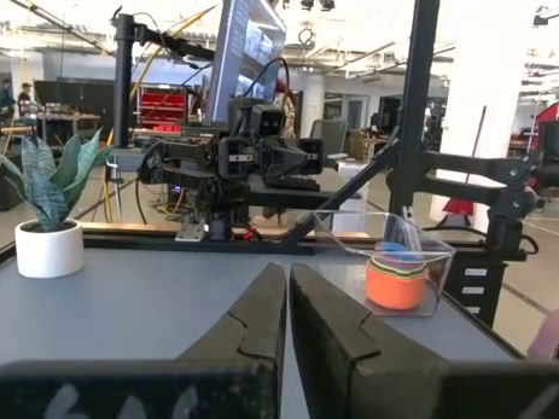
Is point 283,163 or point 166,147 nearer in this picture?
point 283,163

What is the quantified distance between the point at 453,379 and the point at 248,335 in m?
0.04

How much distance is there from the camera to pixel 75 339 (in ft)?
1.40

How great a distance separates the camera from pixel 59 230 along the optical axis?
613 millimetres

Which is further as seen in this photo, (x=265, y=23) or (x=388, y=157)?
(x=265, y=23)

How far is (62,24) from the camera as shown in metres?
4.52

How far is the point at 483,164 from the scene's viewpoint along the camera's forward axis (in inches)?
33.20

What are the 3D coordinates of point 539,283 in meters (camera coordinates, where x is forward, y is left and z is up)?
(3.082, -1.961, -0.559)

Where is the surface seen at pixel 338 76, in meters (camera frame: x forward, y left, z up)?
(4.733, -0.696, 1.588)

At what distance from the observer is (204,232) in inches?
31.02

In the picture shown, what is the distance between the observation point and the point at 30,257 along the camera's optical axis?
0.57m

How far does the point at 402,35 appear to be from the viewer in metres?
4.60

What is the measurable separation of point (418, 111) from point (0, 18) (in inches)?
217.32

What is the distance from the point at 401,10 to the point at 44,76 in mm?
4459

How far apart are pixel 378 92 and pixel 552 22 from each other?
201.2 centimetres

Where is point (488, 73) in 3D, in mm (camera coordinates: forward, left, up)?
(3692, -1899, 1247)

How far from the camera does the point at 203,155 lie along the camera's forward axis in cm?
76.5

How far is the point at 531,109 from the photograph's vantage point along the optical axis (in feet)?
16.36

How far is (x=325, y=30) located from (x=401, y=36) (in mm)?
882

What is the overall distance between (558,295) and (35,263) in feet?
10.90

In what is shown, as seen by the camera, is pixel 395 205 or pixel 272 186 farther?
pixel 272 186

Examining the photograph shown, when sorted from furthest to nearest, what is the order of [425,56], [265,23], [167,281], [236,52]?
[265,23], [236,52], [425,56], [167,281]

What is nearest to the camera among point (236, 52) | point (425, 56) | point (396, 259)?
point (396, 259)
